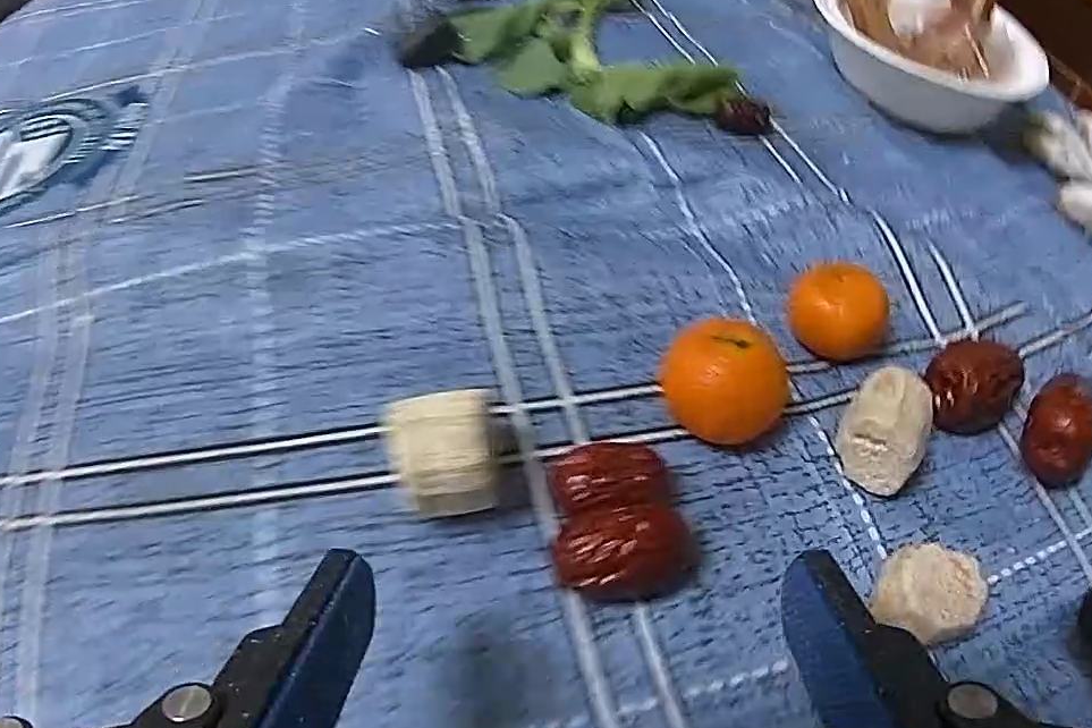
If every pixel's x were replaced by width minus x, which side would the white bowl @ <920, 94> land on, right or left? Left.
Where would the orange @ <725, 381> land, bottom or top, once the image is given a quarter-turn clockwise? Bottom.
